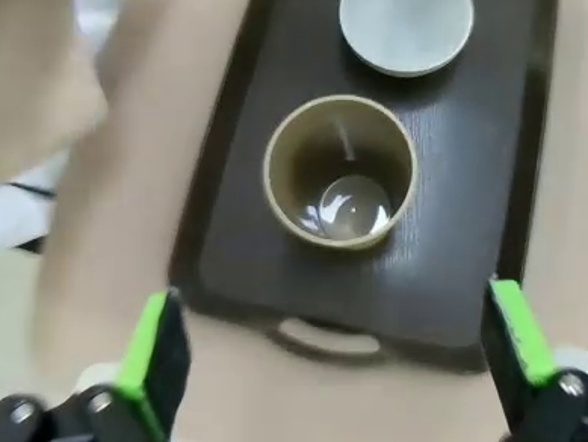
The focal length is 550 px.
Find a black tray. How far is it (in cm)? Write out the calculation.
Pixel: (408, 292)
Edges: (220, 93), (537, 170)
Apparent span = sqrt((537 - 220)^2 + (170 - 93)^2) = 326 px
Physical span ≈ 28.8 cm
Distance = focal length * physical span / apparent span = 550 * 28.8 / 326 = 48.6 cm
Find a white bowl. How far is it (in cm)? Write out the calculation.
Pixel: (405, 5)
Edges: (340, 15), (472, 15)
Apparent span = 472 - 340 = 132 px
Physical span ≈ 11.3 cm
Distance = focal length * physical span / apparent span = 550 * 11.3 / 132 = 47.1 cm
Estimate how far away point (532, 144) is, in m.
0.466
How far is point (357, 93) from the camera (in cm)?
49.6
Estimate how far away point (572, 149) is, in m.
0.483
